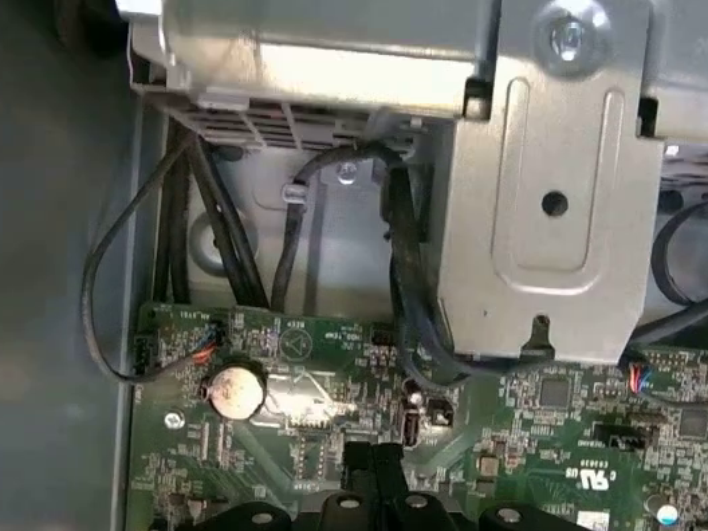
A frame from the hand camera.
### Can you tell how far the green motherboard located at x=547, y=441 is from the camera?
21.1 cm

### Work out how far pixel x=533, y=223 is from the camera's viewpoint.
12.0 cm

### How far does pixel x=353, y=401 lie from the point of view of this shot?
20.6 cm

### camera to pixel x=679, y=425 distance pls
21.3 cm

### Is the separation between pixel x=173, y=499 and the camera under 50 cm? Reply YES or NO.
YES

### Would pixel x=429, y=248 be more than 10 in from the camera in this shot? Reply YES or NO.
NO

